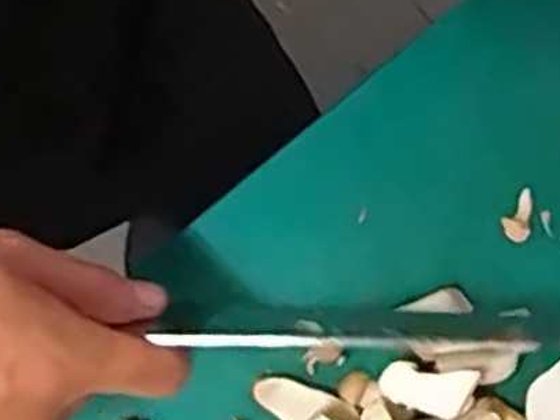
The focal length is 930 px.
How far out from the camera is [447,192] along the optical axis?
413mm

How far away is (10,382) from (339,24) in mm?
1108

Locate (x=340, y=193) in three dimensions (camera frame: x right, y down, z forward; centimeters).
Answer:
(2.7, -0.7, 41.7)

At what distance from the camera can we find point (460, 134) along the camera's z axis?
41.7 cm

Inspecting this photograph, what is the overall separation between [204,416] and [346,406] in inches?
2.31

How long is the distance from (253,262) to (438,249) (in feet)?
0.260

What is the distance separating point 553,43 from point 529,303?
122 mm

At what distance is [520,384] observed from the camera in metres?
0.394

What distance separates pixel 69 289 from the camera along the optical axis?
34.5 cm

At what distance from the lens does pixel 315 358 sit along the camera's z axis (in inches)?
15.86

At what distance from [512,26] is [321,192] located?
11.9 centimetres

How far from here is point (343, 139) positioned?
1.391 ft

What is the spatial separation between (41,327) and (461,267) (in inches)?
6.82

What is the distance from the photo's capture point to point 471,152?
41.4cm

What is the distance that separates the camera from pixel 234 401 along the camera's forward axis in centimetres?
40.9

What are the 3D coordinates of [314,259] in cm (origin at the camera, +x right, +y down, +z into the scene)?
(1.6, 2.1, 40.8)

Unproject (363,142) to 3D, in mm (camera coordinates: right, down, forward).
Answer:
(38, -31, 423)

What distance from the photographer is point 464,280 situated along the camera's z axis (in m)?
0.401
